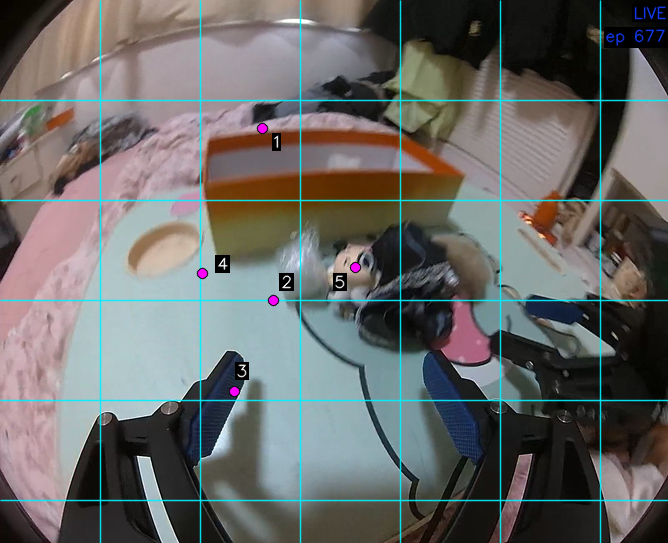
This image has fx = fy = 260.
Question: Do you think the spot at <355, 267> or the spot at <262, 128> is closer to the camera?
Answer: The spot at <355, 267>, by the look of it.

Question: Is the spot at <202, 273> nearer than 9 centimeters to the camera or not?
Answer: No

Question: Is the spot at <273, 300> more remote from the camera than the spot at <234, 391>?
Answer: Yes

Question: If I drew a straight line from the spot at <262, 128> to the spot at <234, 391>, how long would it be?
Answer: Roughly 69.5 centimeters in a straight line.

